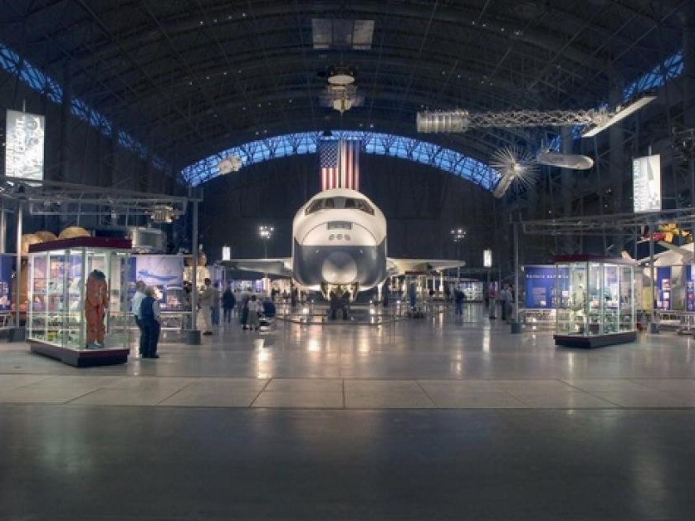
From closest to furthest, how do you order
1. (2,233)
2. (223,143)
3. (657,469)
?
1. (657,469)
2. (2,233)
3. (223,143)

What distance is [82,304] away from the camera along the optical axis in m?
11.2

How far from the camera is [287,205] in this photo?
62229 millimetres

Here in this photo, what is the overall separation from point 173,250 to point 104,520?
38.0m

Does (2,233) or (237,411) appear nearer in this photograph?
(237,411)

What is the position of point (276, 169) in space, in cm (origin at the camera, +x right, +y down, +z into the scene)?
(-772, -979, 6172)

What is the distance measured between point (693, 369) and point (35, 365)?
12.8 m

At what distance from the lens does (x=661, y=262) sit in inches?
1017

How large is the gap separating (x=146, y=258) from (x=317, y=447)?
1462cm

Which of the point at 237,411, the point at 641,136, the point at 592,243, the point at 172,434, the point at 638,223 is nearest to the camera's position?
the point at 172,434

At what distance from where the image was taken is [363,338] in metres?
17.0

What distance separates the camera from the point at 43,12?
89.4ft

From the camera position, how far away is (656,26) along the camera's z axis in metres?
28.1

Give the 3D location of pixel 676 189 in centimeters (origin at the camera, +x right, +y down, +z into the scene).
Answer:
(1581, -340, 2776)

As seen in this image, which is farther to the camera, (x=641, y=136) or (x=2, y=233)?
(x=641, y=136)

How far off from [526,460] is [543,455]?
11.1 inches

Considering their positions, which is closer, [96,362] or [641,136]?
[96,362]

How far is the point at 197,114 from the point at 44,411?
41632 mm

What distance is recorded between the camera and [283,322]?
2498 cm

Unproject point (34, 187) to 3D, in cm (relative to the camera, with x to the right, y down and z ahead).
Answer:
(-887, -208, 1609)

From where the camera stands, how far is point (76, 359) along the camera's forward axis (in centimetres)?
1083

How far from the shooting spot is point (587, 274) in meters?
15.5

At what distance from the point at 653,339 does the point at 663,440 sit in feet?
44.8
